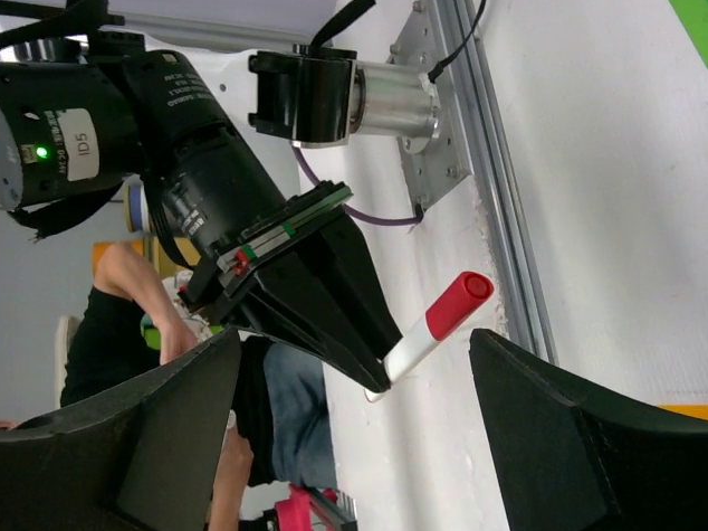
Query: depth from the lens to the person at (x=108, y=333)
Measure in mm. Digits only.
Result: 925
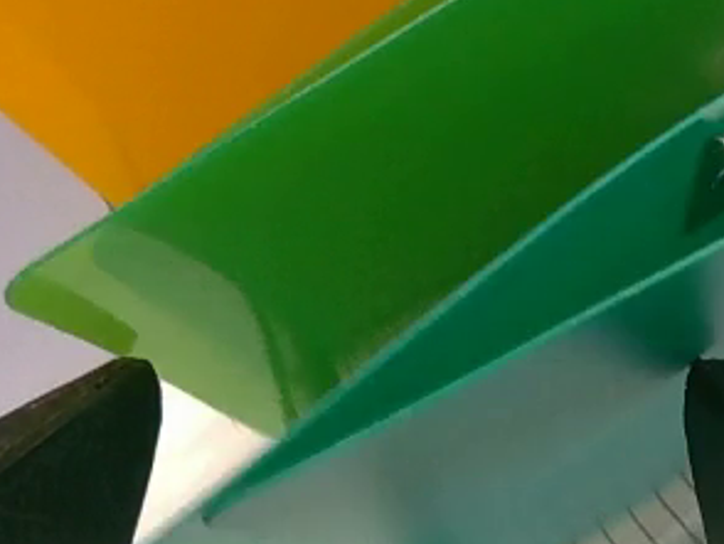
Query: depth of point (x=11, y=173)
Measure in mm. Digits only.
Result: 410
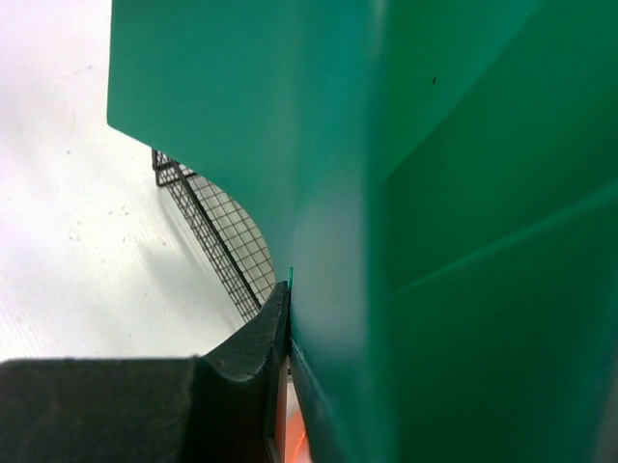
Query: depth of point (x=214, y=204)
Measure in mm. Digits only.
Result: 443
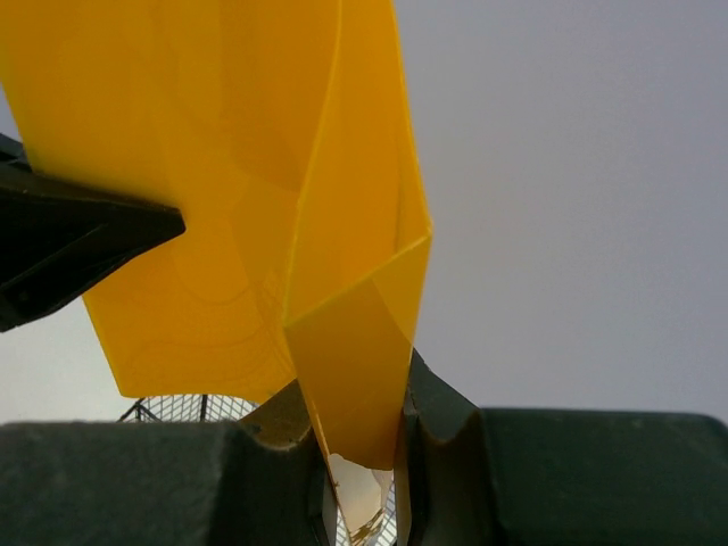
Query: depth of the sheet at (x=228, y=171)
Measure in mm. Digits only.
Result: 210
